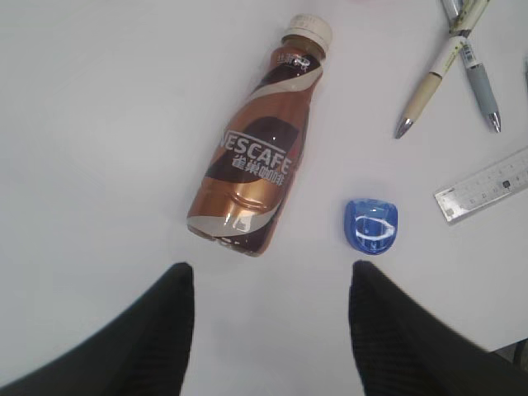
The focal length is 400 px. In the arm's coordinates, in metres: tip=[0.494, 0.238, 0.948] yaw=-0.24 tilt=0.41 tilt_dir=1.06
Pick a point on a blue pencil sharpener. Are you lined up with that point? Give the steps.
Blue pencil sharpener: at (371, 219)
Where the gripper would land: (244, 240)
Offset right in the picture: about 0.095 m
Offset up in the picture: about 0.012 m
Picture right, in the arm's axes = (cos(yaw), sin(yaw)) = (cos(-0.24), sin(-0.24)) = (0.971, -0.238)
Picture up, in the arm's axes = (-sin(yaw), cos(yaw)) = (0.238, 0.971)
Move = offset right * picture right + offset up * picture up = 0.095 * (0.971, -0.238) + 0.012 * (0.238, 0.971) = (0.095, -0.011) m
Goal = tip + move = (0.494, 0.238) + (0.095, -0.011) = (0.589, 0.227) m
Distance to move = sqrt(0.095^2 + (-0.011)^2) = 0.096 m
Lined up (within 0.02 m)? 0.096 >= 0.02, so no
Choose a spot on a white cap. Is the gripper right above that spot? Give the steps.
White cap: at (305, 25)
Where the gripper would land: (244, 240)
Offset right in the picture: about 0.040 m
Offset up in the picture: about 0.142 m
Picture right, in the arm's axes = (cos(yaw), sin(yaw)) = (cos(-0.24), sin(-0.24)) = (0.971, -0.238)
Picture up, in the arm's axes = (-sin(yaw), cos(yaw)) = (0.238, 0.971)
Move = offset right * picture right + offset up * picture up = 0.040 * (0.971, -0.238) + 0.142 * (0.238, 0.971) = (0.073, 0.128) m
Goal = tip + move = (0.494, 0.238) + (0.073, 0.128) = (0.567, 0.366) m
Distance to move = sqrt(0.073^2 + 0.128^2) = 0.147 m
Lined up (within 0.02 m)? 0.147 >= 0.02, so no
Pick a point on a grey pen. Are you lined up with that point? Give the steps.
Grey pen: at (477, 76)
Where the gripper would land: (244, 240)
Offset right in the picture: about 0.183 m
Offset up in the picture: about 0.123 m
Picture right, in the arm's axes = (cos(yaw), sin(yaw)) = (cos(-0.24), sin(-0.24)) = (0.971, -0.238)
Picture up, in the arm's axes = (-sin(yaw), cos(yaw)) = (0.238, 0.971)
Move = offset right * picture right + offset up * picture up = 0.183 * (0.971, -0.238) + 0.123 * (0.238, 0.971) = (0.207, 0.076) m
Goal = tip + move = (0.494, 0.238) + (0.207, 0.076) = (0.701, 0.314) m
Distance to move = sqrt(0.207^2 + 0.076^2) = 0.221 m
Lined up (within 0.02 m)? 0.221 >= 0.02, so no
